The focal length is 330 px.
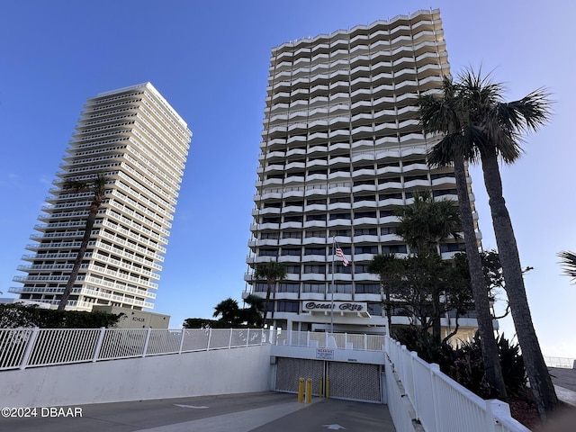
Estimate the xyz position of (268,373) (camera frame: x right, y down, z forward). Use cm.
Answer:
(-135, 1103, 2275)

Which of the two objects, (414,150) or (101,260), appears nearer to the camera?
(414,150)

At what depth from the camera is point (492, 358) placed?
11.3 meters

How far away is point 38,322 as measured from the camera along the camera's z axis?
12125 mm

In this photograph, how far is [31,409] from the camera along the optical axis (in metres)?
8.41

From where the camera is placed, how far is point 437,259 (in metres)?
24.2

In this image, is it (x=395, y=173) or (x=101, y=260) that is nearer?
(x=395, y=173)

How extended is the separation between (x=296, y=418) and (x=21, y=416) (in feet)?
26.3

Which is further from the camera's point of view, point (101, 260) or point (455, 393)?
point (101, 260)

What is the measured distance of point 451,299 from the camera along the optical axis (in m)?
24.3

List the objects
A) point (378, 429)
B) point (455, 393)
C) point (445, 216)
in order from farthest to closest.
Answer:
point (445, 216) > point (378, 429) > point (455, 393)

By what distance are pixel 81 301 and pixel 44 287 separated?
12617 mm

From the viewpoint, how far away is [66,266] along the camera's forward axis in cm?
6900

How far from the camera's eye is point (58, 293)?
214ft

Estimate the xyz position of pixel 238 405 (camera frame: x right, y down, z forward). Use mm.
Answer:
(-2037, 7868, 13531)

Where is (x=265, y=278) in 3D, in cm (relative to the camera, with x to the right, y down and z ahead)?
(-337, 918, 4784)

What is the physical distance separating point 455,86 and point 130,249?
77.8 m

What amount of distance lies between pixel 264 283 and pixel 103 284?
3732cm

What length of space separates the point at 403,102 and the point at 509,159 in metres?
52.8

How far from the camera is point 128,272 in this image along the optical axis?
7550 centimetres

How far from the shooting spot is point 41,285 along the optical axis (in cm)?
6794

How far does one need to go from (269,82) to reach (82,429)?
74.5 m

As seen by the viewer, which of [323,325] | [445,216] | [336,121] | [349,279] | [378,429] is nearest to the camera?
[378,429]
